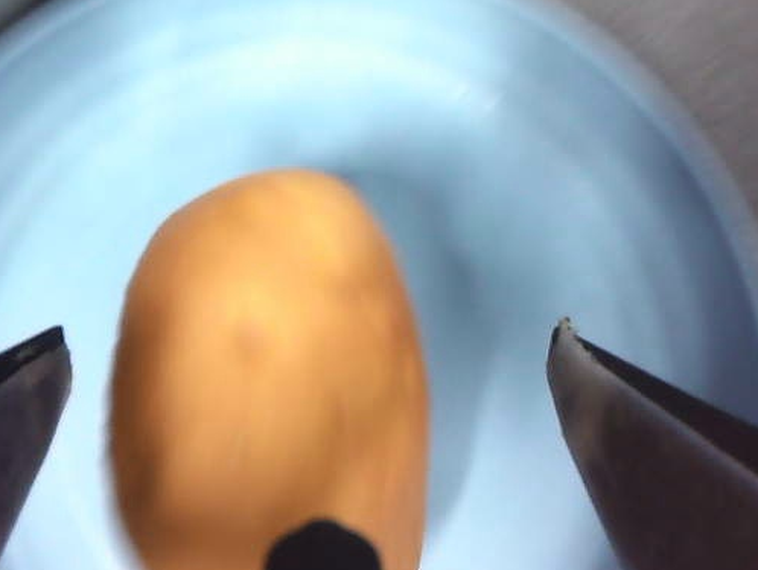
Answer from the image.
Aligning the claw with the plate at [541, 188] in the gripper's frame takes 0.055 m to the right and 0.019 m up.
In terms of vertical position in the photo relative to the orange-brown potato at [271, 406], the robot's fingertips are further up.
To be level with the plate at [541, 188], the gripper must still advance 0.040 m.
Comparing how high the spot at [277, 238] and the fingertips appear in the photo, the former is higher.
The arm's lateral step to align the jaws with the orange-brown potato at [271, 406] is 0.006 m to the left.
